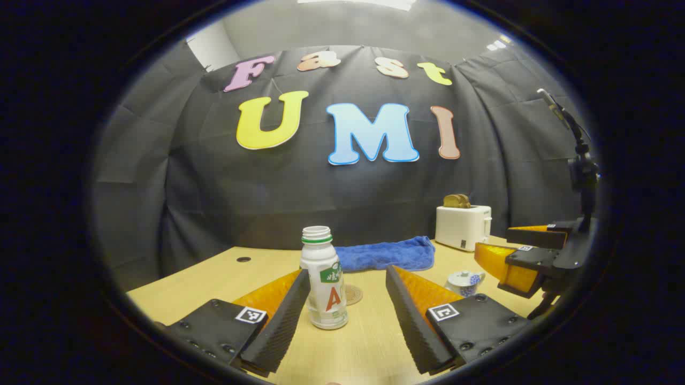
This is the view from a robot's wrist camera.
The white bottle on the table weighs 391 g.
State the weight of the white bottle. The white bottle weighs 391 g.
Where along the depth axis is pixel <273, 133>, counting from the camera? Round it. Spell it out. Sixty-two centimetres.
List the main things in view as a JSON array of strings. ["white bottle", "blue towel", "white toaster", "bread", "cup", "round coaster", "table", "black curtain", "colorful letters", "gripper fingers", "robot arm or second gripper"]
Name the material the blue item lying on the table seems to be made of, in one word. Fabric
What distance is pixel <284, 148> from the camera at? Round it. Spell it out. Sixty-four centimetres.
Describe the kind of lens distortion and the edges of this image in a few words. Fisheye view with dark, vignetted edges
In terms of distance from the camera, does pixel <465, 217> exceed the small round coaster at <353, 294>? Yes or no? Yes.
